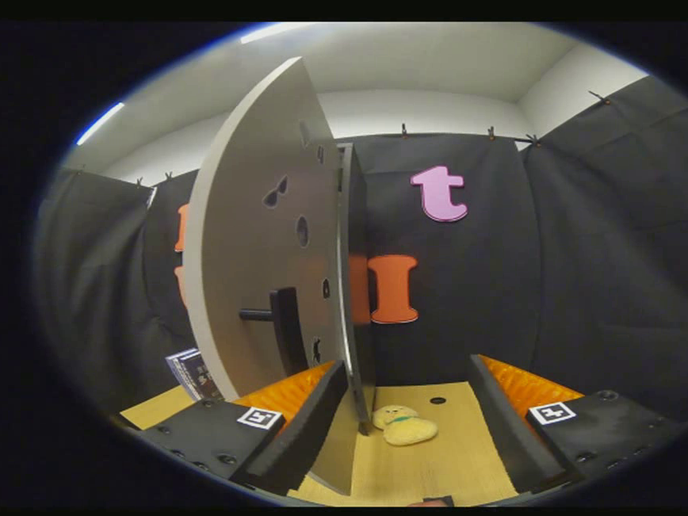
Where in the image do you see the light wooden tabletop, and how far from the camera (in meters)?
(441,463), 0.401 meters

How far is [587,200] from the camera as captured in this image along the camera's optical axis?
587 mm

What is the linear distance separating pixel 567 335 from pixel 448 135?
1073 millimetres

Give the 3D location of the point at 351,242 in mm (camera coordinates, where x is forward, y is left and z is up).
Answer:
(562, -15, 37)

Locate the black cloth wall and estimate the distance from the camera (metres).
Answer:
[607,257], 0.503 metres

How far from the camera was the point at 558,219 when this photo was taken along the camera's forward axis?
0.726 metres

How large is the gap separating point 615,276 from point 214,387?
58.25 inches

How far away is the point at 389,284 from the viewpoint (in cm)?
93.6

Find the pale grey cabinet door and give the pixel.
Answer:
(258, 241)

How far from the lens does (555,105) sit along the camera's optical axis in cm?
105.2

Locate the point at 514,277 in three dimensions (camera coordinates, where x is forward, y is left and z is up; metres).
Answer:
(0.794, -0.614, -0.073)

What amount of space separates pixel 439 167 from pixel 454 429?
1057mm

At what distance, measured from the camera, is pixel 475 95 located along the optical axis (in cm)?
154.8

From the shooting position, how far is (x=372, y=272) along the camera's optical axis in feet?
3.133

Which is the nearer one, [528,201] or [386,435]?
[386,435]

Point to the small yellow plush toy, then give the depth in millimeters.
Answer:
(407, 426), 543 millimeters

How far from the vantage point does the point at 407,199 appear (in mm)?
945

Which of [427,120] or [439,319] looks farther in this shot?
[427,120]

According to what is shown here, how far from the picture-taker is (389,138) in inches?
40.36

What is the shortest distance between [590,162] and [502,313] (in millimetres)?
753
